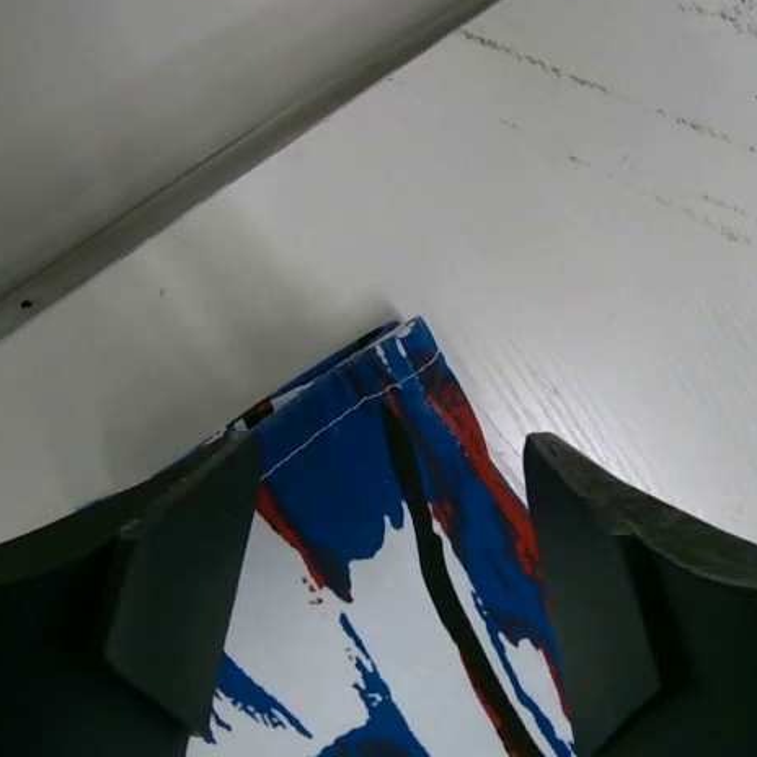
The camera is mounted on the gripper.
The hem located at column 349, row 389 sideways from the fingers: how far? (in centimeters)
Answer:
left: 1.4cm
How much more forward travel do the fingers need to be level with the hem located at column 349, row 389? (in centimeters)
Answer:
~4.6cm
